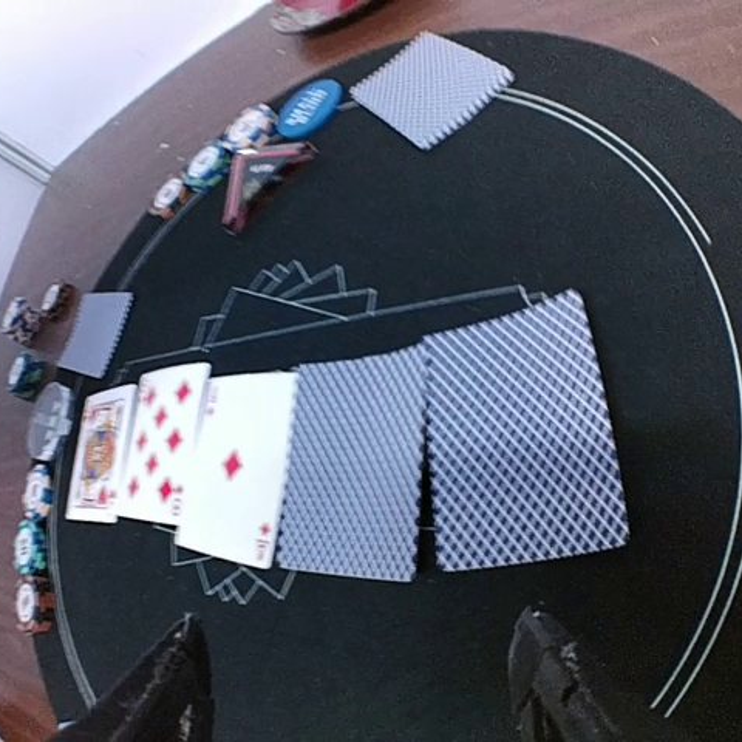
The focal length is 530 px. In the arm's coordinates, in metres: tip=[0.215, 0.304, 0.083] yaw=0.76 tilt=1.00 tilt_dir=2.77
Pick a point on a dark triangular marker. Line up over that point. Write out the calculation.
Dark triangular marker: at (260, 170)
Spot straight below the gripper: (490, 624)
Offset right in the image ≈ -0.106 m
Offset up in the image ≈ 0.244 m
Image right, in the arm's axes = (cos(yaw), sin(yaw)) = (cos(0.76), sin(0.76)) = (0.725, 0.689)
Image up, in the arm's axes = (-sin(yaw), cos(yaw)) = (-0.689, 0.725)
Move = offset right × image right + offset up × image up = -0.106 × (0.725, 0.689) + 0.244 × (-0.689, 0.725) = (-0.245, 0.104) m
Goal = tip + move = (0.215, 0.304) + (-0.245, 0.104) = (-0.030, 0.408) m
Distance to move = √((-0.245)² + 0.104²) = 0.266 m
Lined up already (within 0.02 m)? 0.266 ≥ 0.02, so no
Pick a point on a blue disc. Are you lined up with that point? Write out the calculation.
Blue disc: at (311, 107)
Spot straight below the gripper: (490, 624)
Offset right in the image ≈ -0.073 m
Offset up in the image ≈ 0.287 m
Image right, in the arm's axes = (cos(yaw), sin(yaw)) = (cos(0.76), sin(0.76)) = (0.725, 0.689)
Image up, in the arm's axes = (-sin(yaw), cos(yaw)) = (-0.689, 0.725)
Move = offset right × image right + offset up × image up = -0.073 × (0.725, 0.689) + 0.287 × (-0.689, 0.725) = (-0.251, 0.158) m
Goal = tip + move = (0.215, 0.304) + (-0.251, 0.158) = (-0.036, 0.462) m
Distance to move = √((-0.251)² + 0.158²) = 0.297 m
Lined up (within 0.02 m)? 0.297 ≥ 0.02, so no
